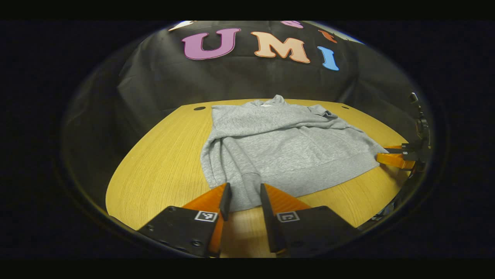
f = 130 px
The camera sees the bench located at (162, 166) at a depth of 18.8 cm.
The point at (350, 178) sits 15.1 cm from the camera.
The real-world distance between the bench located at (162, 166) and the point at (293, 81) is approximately 81.7 cm.
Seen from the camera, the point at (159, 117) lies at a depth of 62.9 cm.
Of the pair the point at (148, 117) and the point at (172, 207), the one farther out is the point at (148, 117).
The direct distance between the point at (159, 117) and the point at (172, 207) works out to 79.3 cm.
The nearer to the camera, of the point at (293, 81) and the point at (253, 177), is the point at (253, 177).
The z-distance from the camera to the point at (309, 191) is 14.7 cm.
